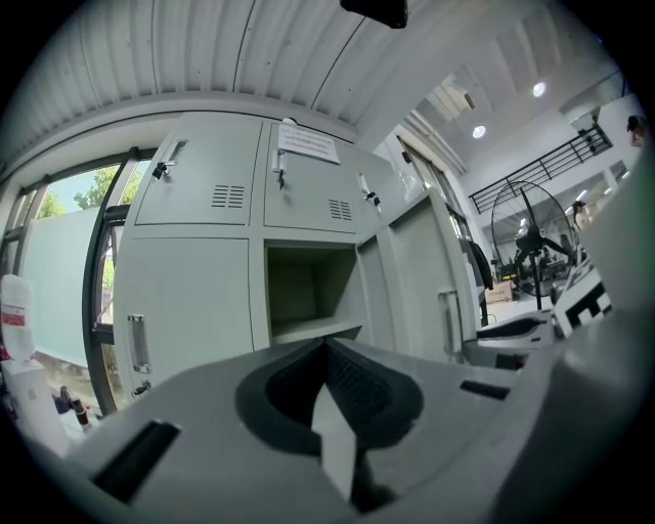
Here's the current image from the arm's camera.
Point (192, 330) appears at a camera distance of 0.205m.
Relative to the camera, point (349, 134) sits at a depth of 1.248m.
Between point (384, 148) and point (251, 218), the nearer to the camera turns out to be point (251, 218).
In the comparison between point (292, 316) and point (220, 172), the closer to the camera is point (220, 172).
The camera sees point (215, 350) at a depth of 0.213m.
